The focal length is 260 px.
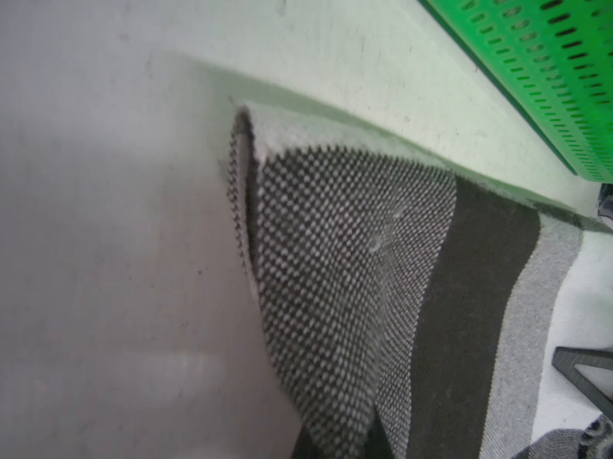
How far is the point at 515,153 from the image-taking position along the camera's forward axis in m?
0.18

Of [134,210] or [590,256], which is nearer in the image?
[134,210]

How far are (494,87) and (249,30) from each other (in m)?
0.15

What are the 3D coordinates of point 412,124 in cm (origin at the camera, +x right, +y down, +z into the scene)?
(5.0, -4.7, 12.1)

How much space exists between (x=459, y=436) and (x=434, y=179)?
143 millimetres

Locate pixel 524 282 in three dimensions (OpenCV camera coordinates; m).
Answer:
(0.136, 0.031, 0.154)

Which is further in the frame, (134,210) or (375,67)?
(375,67)

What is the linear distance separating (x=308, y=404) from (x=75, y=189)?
7.6 centimetres

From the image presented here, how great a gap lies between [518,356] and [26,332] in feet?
0.81

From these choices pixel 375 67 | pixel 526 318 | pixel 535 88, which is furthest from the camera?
pixel 526 318

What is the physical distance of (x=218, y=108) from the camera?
79 millimetres

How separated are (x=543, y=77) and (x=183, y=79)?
165 millimetres

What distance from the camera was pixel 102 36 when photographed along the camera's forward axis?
65mm

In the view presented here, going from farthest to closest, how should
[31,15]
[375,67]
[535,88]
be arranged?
1. [535,88]
2. [375,67]
3. [31,15]

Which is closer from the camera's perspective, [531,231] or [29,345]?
[29,345]

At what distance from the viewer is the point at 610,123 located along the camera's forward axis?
13.9cm

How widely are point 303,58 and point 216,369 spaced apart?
0.341ft

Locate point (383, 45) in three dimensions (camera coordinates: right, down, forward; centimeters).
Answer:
(3.2, -7.1, 10.7)

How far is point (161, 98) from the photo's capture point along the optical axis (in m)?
0.07

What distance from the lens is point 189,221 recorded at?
0.08 metres

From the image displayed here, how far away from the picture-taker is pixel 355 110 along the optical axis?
0.10 meters

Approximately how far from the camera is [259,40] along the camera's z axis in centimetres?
8.3

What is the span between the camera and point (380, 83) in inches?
4.28
